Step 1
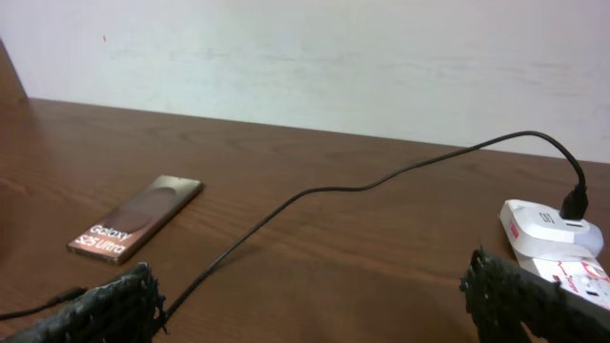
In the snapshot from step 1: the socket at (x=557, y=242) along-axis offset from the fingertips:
6.2 in
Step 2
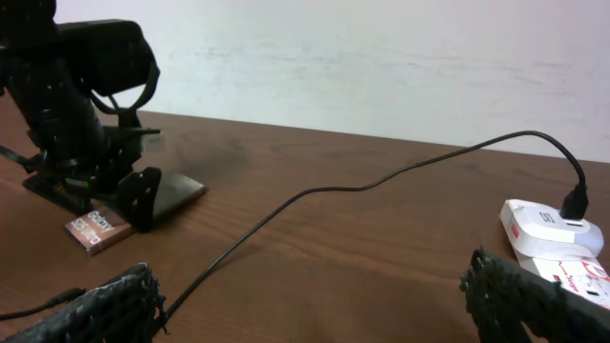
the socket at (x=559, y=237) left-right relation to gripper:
Right
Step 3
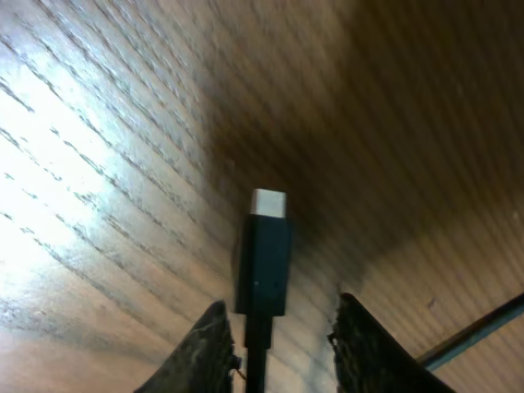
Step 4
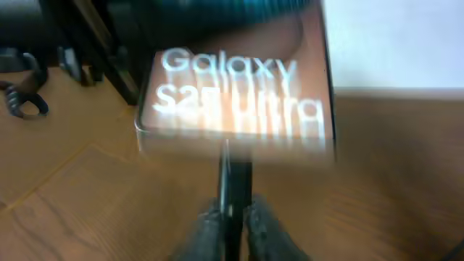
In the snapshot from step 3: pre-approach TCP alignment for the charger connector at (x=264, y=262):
0.1 in to the left, 0.8 in up
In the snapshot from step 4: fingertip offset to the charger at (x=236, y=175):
0.1 in to the right, 0.7 in up, 0.1 in forward
